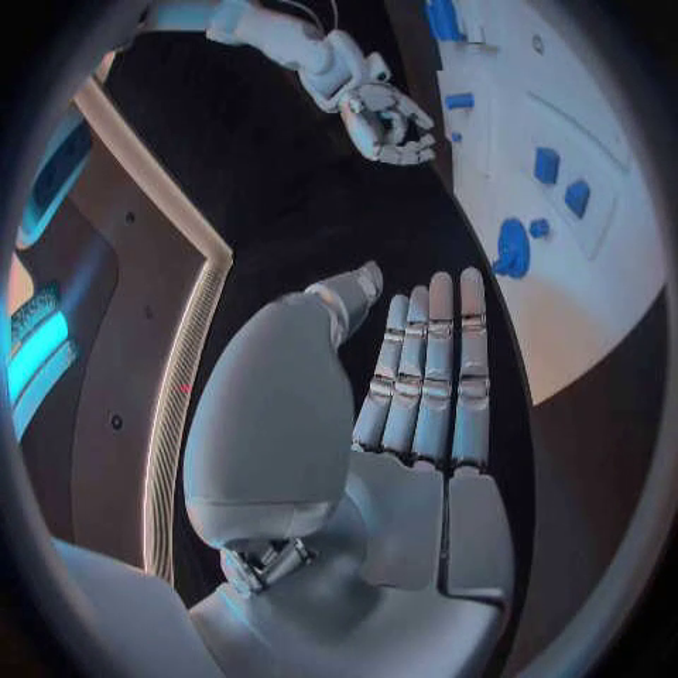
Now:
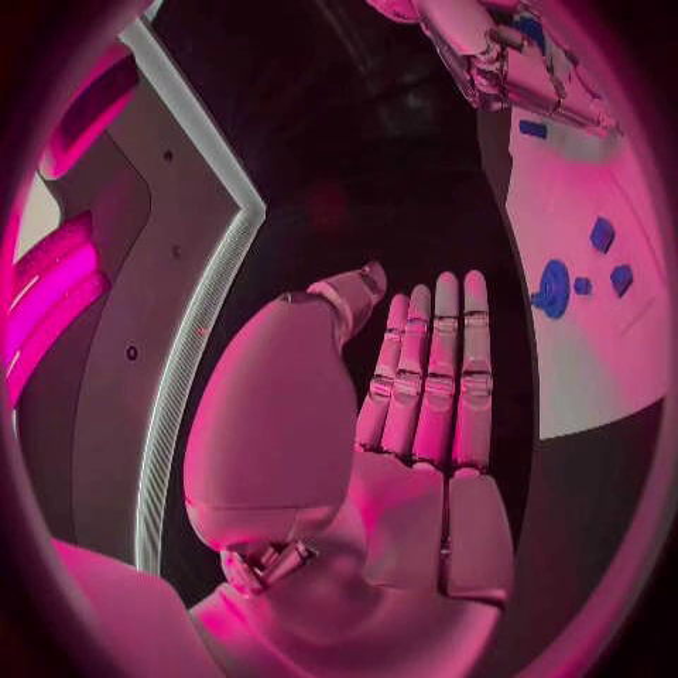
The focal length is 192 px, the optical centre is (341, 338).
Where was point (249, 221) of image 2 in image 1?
[217, 268]
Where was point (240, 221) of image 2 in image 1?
[208, 270]
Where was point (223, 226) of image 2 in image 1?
[192, 278]
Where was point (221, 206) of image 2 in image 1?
[187, 259]
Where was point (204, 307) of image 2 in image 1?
[182, 363]
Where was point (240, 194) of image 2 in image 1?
[205, 243]
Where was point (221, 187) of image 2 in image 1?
[185, 239]
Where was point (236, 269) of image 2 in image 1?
[210, 319]
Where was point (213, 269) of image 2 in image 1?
[187, 323]
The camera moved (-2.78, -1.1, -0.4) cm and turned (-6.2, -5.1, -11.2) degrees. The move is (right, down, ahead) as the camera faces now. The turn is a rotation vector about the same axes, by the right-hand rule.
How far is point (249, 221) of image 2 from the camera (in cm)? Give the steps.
Same point in image 1: (217, 268)
Lens distortion: too large to triangulate
Estimated depth ≈ 157.6 cm
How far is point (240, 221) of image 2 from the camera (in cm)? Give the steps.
Same point in image 1: (208, 270)
Lens distortion: too large to triangulate
Estimated depth ≈ 151.0 cm
